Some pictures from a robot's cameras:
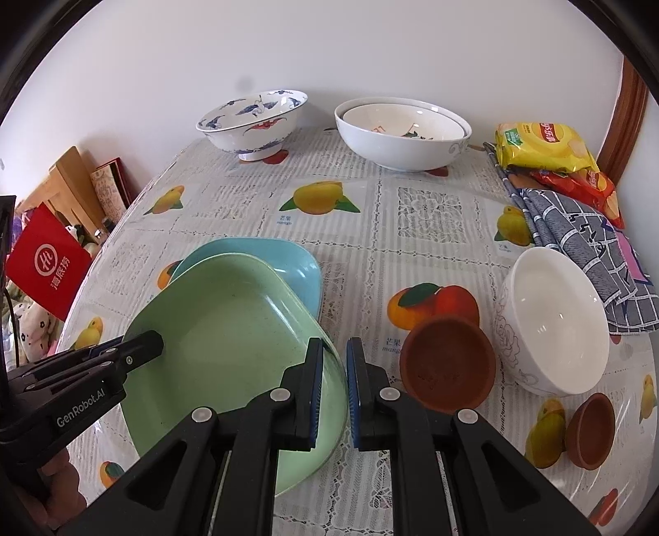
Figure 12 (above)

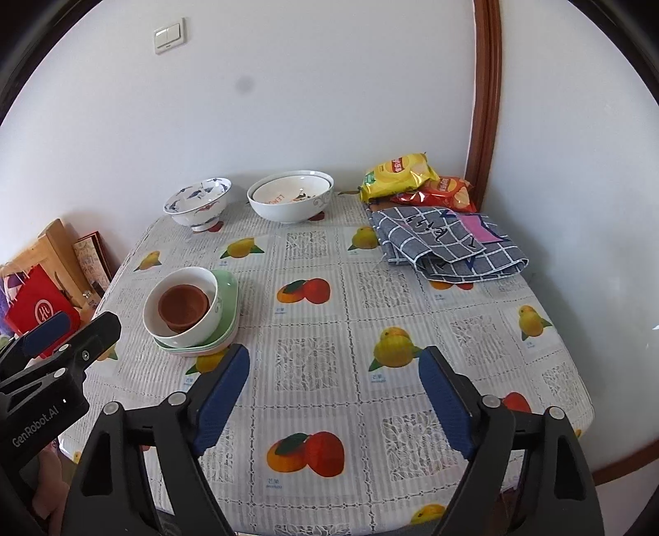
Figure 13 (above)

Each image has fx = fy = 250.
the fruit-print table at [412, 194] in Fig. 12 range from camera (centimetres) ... 28
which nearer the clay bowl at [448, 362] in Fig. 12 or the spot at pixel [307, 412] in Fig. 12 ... spot at pixel [307, 412] in Fig. 12
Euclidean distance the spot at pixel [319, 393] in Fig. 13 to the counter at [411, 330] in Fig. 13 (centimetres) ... 15
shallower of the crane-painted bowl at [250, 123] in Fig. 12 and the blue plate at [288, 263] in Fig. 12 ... blue plate
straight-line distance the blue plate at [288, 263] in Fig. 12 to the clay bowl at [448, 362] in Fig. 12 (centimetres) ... 15
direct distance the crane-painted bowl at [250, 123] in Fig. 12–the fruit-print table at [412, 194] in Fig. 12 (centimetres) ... 22
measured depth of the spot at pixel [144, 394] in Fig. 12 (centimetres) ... 13
